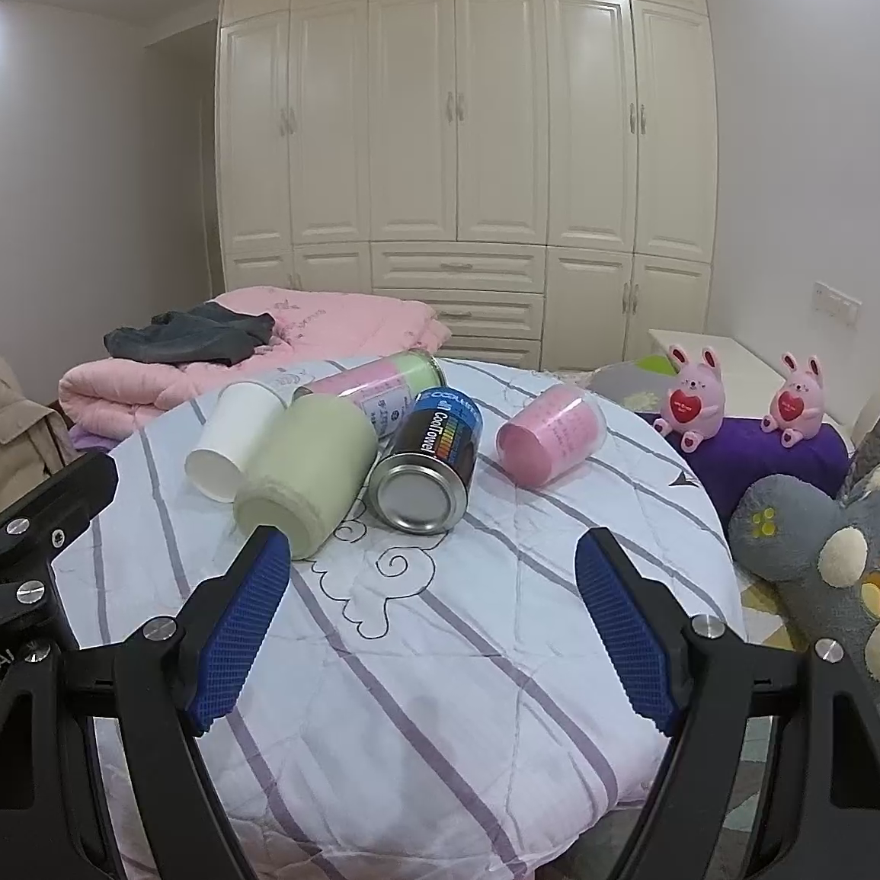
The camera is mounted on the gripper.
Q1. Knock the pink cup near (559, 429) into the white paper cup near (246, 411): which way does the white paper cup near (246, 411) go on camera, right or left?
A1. Left.

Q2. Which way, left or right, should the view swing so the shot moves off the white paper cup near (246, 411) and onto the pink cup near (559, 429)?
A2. Right.

